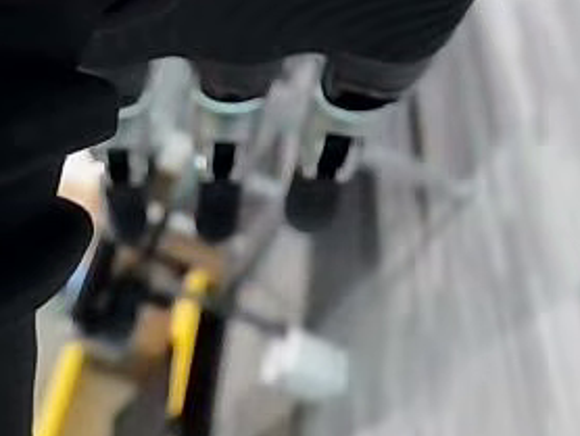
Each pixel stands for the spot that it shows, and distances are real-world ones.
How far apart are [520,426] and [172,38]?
3.311ft

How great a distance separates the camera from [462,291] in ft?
4.04

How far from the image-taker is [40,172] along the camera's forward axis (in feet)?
0.20

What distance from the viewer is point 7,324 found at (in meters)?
0.06

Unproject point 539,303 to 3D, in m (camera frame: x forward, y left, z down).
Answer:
(1.050, -0.361, 0.135)

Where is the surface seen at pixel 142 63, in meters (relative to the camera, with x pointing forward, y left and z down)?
(0.085, 0.020, -0.021)

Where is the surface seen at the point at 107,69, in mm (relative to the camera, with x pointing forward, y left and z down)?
(86, 25, -20)

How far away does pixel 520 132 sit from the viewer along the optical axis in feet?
4.20

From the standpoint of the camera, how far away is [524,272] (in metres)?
1.11

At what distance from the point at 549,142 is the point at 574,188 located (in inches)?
5.06

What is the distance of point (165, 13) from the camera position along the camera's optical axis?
71 mm

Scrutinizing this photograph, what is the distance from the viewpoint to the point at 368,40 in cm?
8.5

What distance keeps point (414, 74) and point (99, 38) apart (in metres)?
0.05

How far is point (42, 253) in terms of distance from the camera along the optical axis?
0.06 m

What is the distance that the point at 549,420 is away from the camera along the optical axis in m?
0.93
